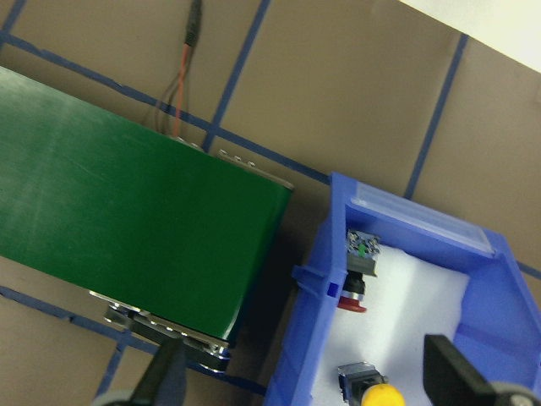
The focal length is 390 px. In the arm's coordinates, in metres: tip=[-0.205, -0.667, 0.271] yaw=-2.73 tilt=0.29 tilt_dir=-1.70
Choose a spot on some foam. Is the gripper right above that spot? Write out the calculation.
Foam: pixel (414, 296)
Where the gripper would land: (253, 296)
Gap right in the image ≈ 0.170 m
Gap up in the image ≈ -0.009 m
Image right, in the arm's axes = (cos(yaw), sin(yaw)) = (cos(-2.73), sin(-2.73)) = (-0.916, -0.400)
Image up, in the arm's axes = (-sin(yaw), cos(yaw)) = (0.400, -0.916)
Move = gap right × image right + gap up × image up = 0.170 × (-0.916, -0.400) + (-0.009) × (0.400, -0.916) = (-0.159, -0.060) m
New position = tip + move = (-0.205, -0.667) + (-0.159, -0.060) = (-0.364, -0.727) m
Length of the move = √((-0.159)² + (-0.060)²) = 0.170 m
Lined up (within 0.02 m)? 0.170 ≥ 0.02, so no
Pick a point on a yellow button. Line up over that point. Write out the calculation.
Yellow button: pixel (384, 393)
Where the gripper would land: (253, 296)
Gap right in the image ≈ 0.109 m
Gap up in the image ≈ -0.083 m
Image right, in the arm's axes = (cos(yaw), sin(yaw)) = (cos(-2.73), sin(-2.73)) = (-0.916, -0.400)
Image up, in the arm's axes = (-sin(yaw), cos(yaw)) = (0.400, -0.916)
Move = gap right × image right + gap up × image up = 0.109 × (-0.916, -0.400) + (-0.083) × (0.400, -0.916) = (-0.133, 0.032) m
New position = tip + move = (-0.205, -0.667) + (-0.133, 0.032) = (-0.338, -0.635) m
Length of the move = √((-0.133)² + 0.032²) = 0.137 m
Already lined up (within 0.02 m)? 0.137 ≥ 0.02, so no
